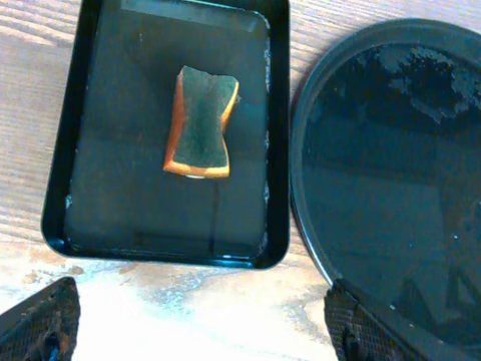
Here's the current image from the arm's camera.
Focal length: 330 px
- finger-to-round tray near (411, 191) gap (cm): 32.0
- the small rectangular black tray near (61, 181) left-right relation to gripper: left
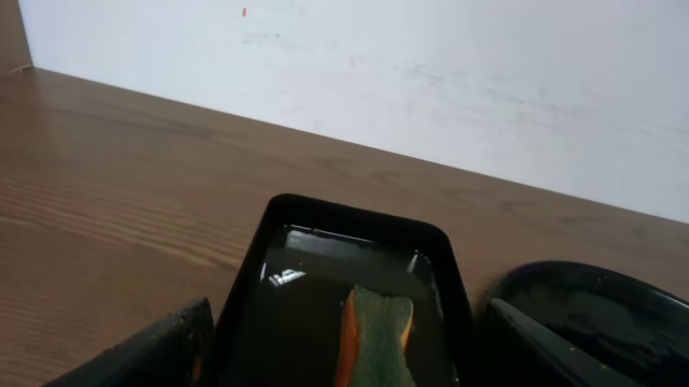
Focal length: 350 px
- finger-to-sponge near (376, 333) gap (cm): 17.1
